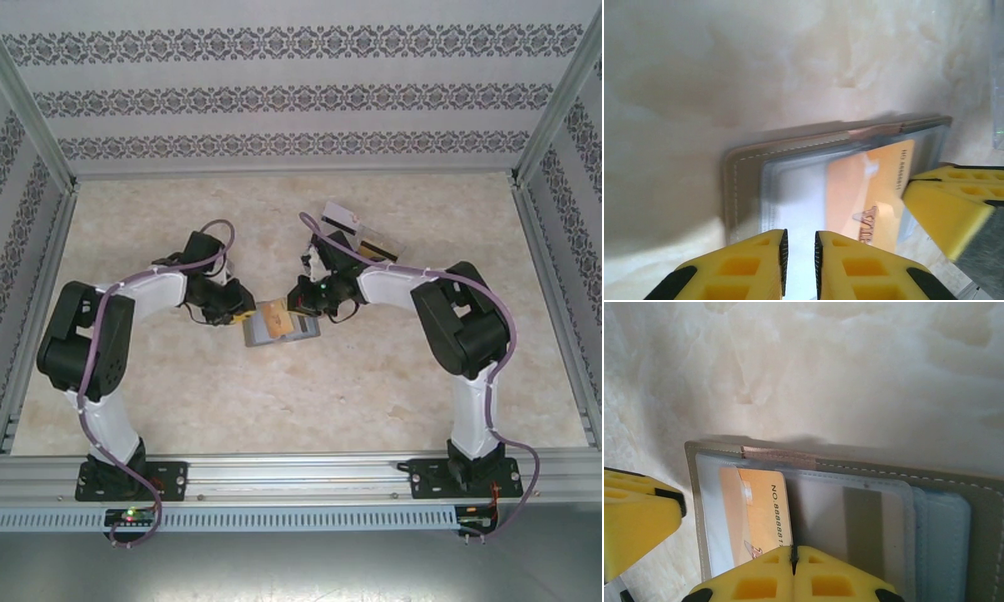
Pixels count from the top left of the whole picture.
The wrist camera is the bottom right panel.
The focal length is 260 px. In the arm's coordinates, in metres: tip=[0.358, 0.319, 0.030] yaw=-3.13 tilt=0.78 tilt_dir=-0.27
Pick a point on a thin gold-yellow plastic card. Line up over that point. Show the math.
Thin gold-yellow plastic card: pixel (754, 512)
Spot straight below the gripper: (825, 541)
Gap right in the picture ≈ -0.025 m
Gap up in the picture ≈ 0.010 m
Picture right, in the arm's axes = (cos(yaw), sin(yaw)) = (cos(-3.13), sin(-3.13)) = (-1.000, -0.012)
Picture up, in the arm's axes = (-sin(yaw), cos(yaw)) = (0.012, -1.000)
Move = gap right × picture right + gap up × picture up = -0.025 × (-1.000, -0.012) + 0.010 × (0.012, -1.000) = (0.025, -0.010) m
Goal = tip + move = (0.358, 0.319) + (0.025, -0.010) = (0.383, 0.309) m
Length of the move = √(0.025² + (-0.010)²) = 0.027 m
Lined up before the move (within 0.02 m)? 0.027 ≥ 0.02, so no
